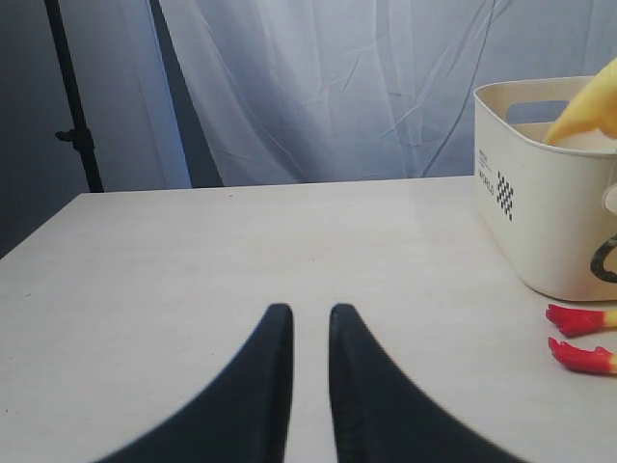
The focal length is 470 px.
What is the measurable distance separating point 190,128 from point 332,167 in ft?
1.106

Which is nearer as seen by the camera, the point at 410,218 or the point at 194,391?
the point at 194,391

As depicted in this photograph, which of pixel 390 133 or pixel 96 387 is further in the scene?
pixel 390 133

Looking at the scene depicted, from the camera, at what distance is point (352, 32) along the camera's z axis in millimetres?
739

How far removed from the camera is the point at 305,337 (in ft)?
1.338

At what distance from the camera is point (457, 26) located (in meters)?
0.702

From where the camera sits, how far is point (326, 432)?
1.059 feet

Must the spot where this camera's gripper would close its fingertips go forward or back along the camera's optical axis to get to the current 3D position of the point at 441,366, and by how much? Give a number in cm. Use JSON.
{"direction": "forward", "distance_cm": 24.6}

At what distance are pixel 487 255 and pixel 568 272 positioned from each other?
0.101 meters

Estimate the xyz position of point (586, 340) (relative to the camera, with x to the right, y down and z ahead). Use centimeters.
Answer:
(21.9, 10.2, 37.5)

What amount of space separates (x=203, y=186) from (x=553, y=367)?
0.850 metres

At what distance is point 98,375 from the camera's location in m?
0.389

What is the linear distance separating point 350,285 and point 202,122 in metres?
0.572

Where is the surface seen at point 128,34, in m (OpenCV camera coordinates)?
(-0.340, -0.335, 0.913)

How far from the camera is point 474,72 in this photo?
0.733 meters

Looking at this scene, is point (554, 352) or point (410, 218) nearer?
point (554, 352)

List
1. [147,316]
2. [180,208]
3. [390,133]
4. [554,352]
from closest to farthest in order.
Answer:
[554,352]
[147,316]
[180,208]
[390,133]

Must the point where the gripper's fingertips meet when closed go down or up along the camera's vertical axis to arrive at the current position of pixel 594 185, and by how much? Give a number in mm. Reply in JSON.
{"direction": "up", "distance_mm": 50}

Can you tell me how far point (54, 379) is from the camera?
389 millimetres

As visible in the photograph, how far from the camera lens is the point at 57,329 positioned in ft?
1.469

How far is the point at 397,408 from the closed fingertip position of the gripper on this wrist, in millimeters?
48

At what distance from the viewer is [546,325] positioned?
395mm

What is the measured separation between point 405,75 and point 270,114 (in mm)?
250

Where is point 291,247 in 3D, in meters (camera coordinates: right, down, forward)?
(-0.018, 0.043, 0.541)

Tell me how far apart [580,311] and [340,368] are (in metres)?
0.371

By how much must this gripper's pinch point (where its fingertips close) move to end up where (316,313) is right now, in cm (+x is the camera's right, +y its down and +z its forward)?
(0.7, 6.3, 31.4)

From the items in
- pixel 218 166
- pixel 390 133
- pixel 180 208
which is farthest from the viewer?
pixel 218 166
